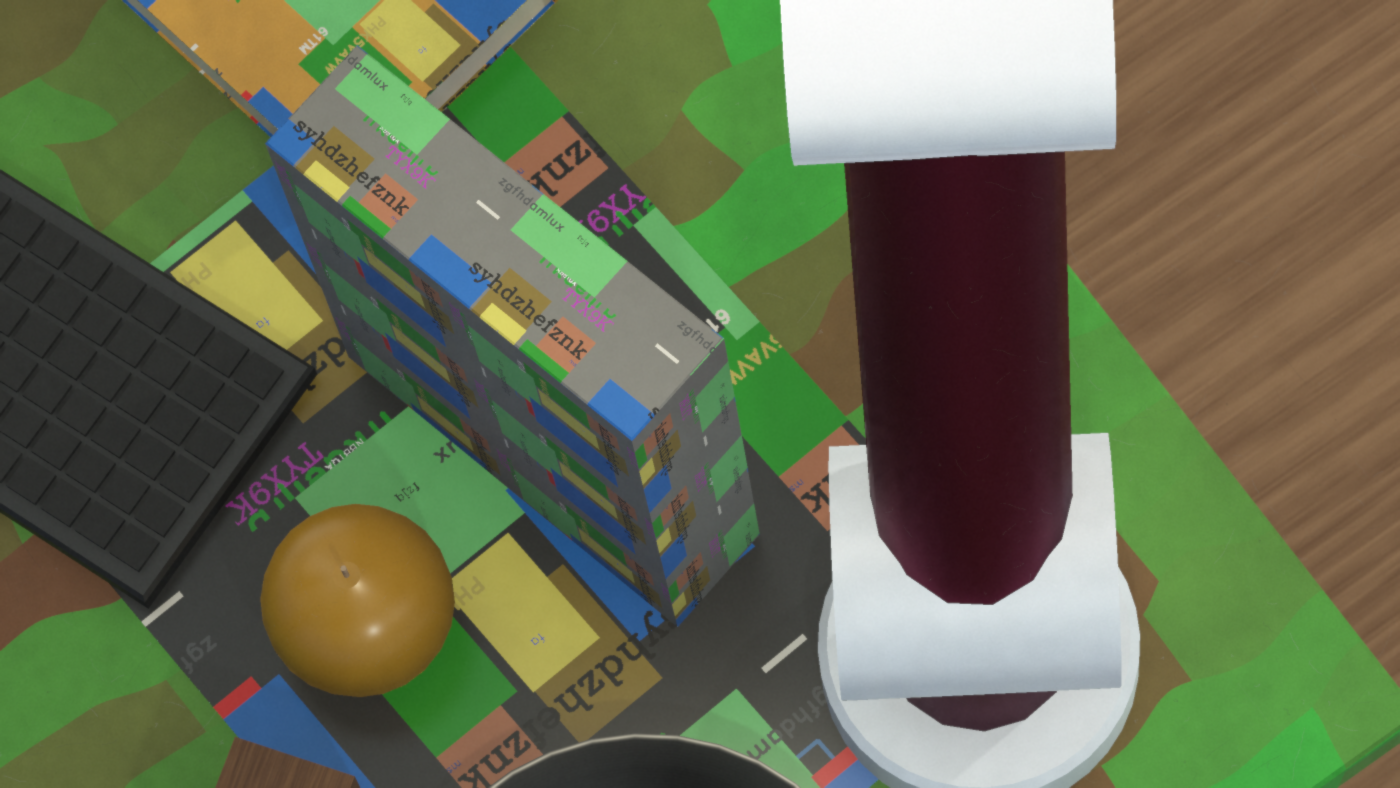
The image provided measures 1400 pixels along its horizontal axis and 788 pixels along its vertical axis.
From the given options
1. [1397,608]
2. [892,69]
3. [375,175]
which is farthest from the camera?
[1397,608]

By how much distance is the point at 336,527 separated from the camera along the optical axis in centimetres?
226.8

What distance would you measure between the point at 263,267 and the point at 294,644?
206 mm

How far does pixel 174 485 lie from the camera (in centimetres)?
233.6

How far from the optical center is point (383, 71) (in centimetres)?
212.4

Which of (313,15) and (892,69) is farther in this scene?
(313,15)

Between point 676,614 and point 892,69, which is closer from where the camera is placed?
point 892,69

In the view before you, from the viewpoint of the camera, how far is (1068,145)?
1866 millimetres

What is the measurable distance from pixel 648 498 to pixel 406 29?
13.33 inches

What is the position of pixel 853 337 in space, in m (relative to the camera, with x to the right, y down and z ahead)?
(0.068, -0.025, 2.358)

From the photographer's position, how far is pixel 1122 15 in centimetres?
330.3

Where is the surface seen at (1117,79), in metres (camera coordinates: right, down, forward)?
(0.260, -0.196, 3.289)

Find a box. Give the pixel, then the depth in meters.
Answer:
(520, 335), 2.084 meters

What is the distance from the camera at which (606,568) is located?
2.327m

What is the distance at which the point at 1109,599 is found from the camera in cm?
211.6

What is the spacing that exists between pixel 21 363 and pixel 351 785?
0.859 ft

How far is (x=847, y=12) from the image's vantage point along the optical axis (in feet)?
5.988

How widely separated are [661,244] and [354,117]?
0.945 ft
